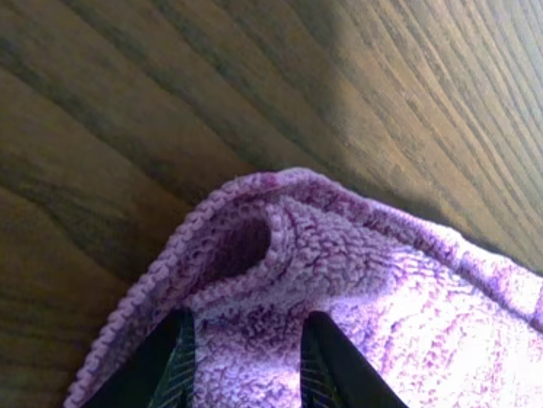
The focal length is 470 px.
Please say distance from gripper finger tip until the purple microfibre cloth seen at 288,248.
2.0 cm
